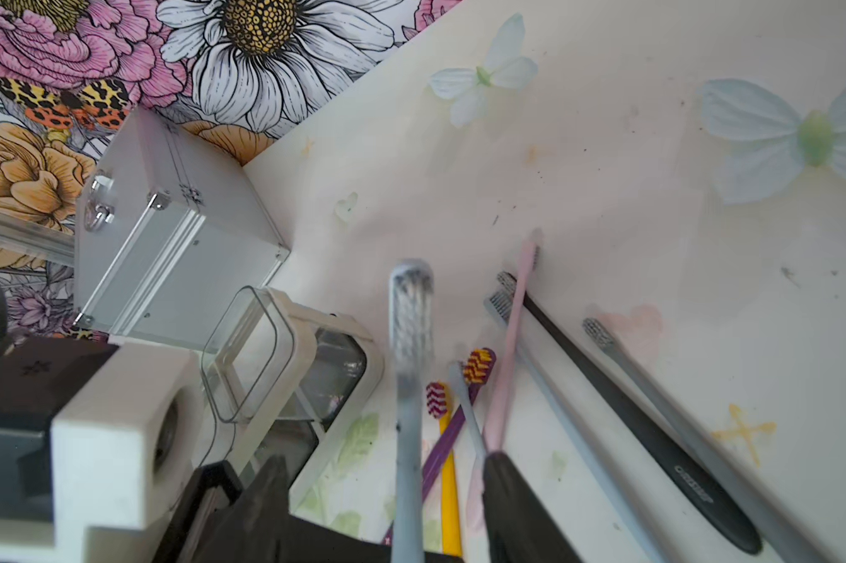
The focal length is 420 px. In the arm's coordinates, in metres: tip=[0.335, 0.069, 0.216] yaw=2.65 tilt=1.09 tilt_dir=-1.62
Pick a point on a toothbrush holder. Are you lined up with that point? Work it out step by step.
Toothbrush holder: pixel (347, 351)
Where the gripper would land if it went straight down: (620, 466)
Offset right in the image ≈ -0.182 m
Offset up in the image ≈ 0.076 m
Image right, in the arm's axes = (cos(yaw), sin(yaw)) = (cos(2.65), sin(2.65)) = (-0.882, 0.472)
Image up, in the arm's axes = (-sin(yaw), cos(yaw)) = (-0.472, -0.882)
Move = offset right · image right + offset up · image up = -0.182 · (-0.882, 0.472) + 0.076 · (-0.472, -0.882) = (0.125, -0.153) m
Goal = tip + move = (0.335, 0.069) + (0.125, -0.153) = (0.460, -0.084) m
Length of the move = √(0.125² + (-0.153)²) = 0.198 m
Lined up (within 0.02 m)? 0.198 ≥ 0.02, so no
